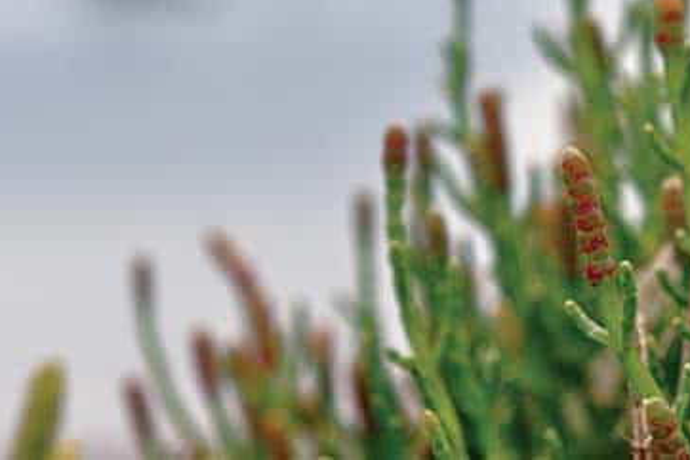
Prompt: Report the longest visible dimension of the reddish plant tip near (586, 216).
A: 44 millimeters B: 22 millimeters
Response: B

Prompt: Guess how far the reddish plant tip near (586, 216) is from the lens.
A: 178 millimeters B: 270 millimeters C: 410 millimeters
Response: C

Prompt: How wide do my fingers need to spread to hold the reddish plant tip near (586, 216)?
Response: 5 millimeters.

